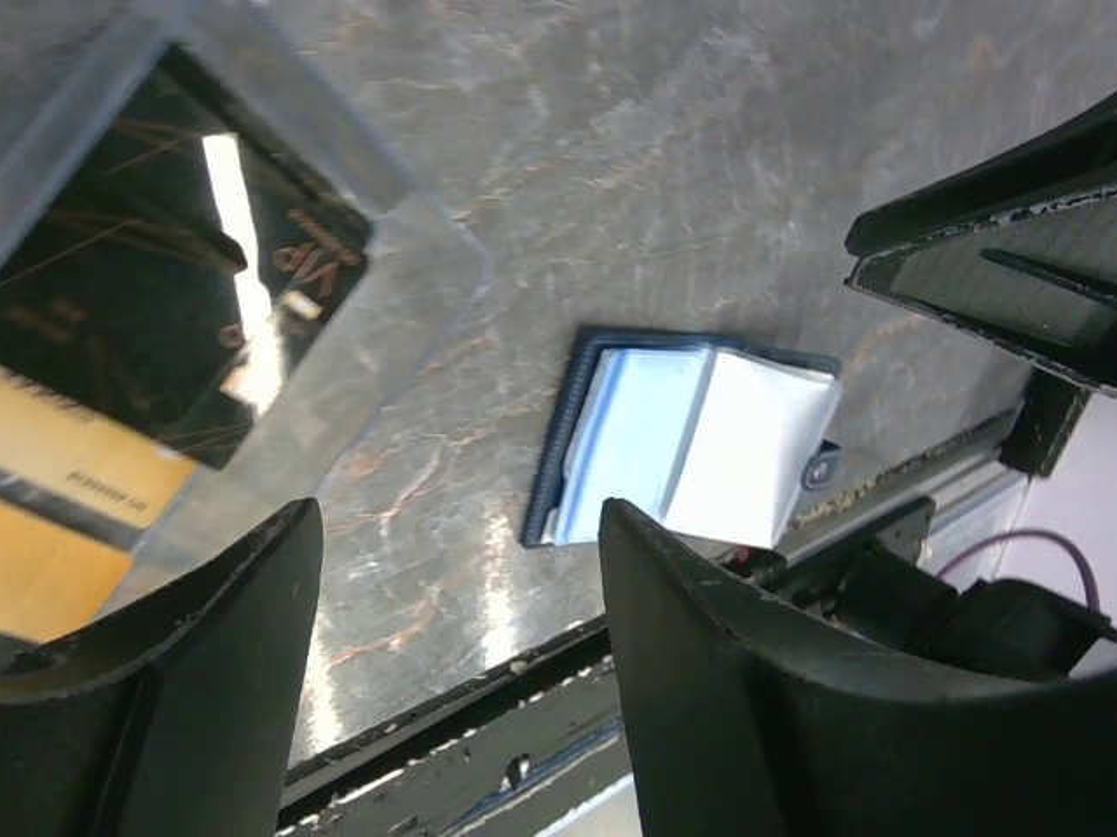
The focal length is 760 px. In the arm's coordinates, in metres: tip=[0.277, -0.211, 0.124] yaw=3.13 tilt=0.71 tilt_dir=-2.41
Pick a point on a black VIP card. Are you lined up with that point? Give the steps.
Black VIP card: pixel (166, 292)
Where the gripper would land, going straight down: (283, 366)
Error right in the picture ≈ -0.029 m
Error up in the picture ≈ 0.027 m
Picture right, in the arm's axes = (cos(yaw), sin(yaw)) = (cos(3.13), sin(3.13)) = (-1.000, 0.012)
Picture up, in the arm's axes = (-sin(yaw), cos(yaw)) = (-0.012, -1.000)
Move = error right · picture right + error up · picture up = -0.029 · (-1.000, 0.012) + 0.027 · (-0.012, -1.000) = (0.029, -0.027) m
Goal = tip + move = (0.277, -0.211) + (0.029, -0.027) = (0.306, -0.238) m
Distance to move = √(0.029² + (-0.027)²) = 0.040 m
Lined up (within 0.02 m)? 0.040 ≥ 0.02, so no
